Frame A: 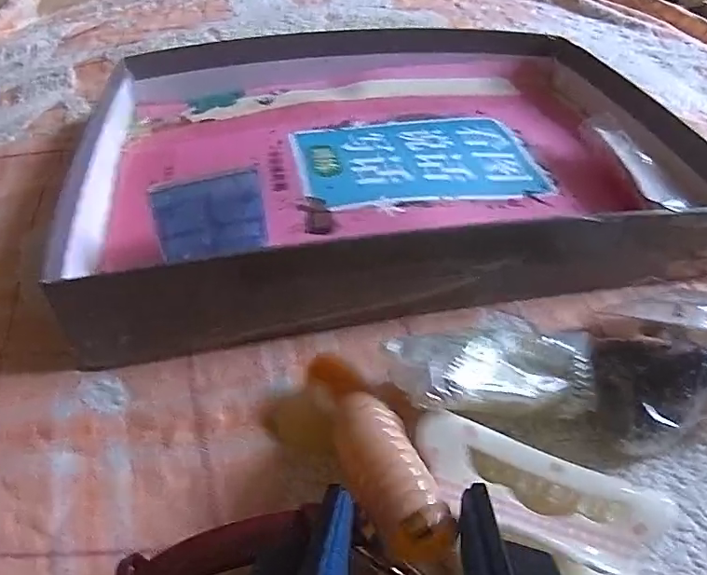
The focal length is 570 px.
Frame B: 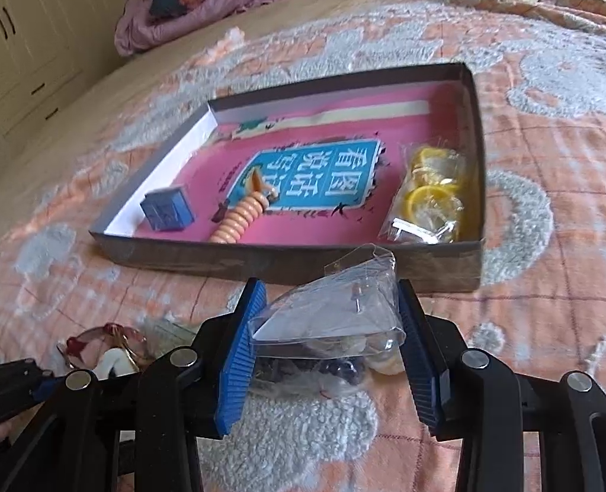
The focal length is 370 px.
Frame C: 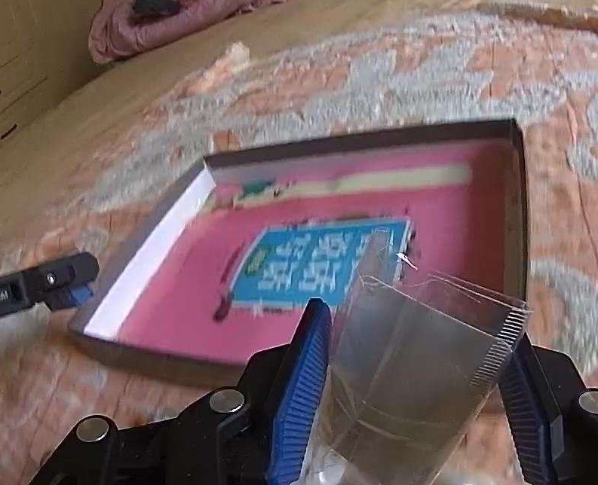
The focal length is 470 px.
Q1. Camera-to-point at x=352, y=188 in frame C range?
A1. The depth is 15.1 in.

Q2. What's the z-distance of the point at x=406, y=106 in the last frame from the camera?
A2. Around 18.7 in.

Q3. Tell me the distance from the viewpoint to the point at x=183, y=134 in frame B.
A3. Around 15.0 in.

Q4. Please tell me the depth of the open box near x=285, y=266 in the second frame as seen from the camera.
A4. Around 8.2 in.

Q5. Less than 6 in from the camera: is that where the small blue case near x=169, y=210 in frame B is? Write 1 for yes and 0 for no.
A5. 0

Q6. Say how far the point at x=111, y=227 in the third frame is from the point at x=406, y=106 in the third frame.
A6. Looks like 13.7 in.

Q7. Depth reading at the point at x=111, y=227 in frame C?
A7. I'd say 19.0 in.

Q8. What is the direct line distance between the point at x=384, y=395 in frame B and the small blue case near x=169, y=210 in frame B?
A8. The distance is about 8.5 in.

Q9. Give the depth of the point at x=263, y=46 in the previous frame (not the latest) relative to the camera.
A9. Around 26.4 in.

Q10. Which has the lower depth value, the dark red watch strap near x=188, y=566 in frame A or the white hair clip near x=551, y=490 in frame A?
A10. The dark red watch strap.

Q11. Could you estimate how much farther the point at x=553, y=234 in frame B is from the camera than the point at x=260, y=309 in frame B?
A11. The point at x=553, y=234 in frame B is 2.2 in farther back.

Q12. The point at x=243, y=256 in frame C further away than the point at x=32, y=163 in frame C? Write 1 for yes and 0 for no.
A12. 0

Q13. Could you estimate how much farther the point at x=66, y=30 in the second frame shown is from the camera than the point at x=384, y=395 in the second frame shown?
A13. Close to 63.8 in.

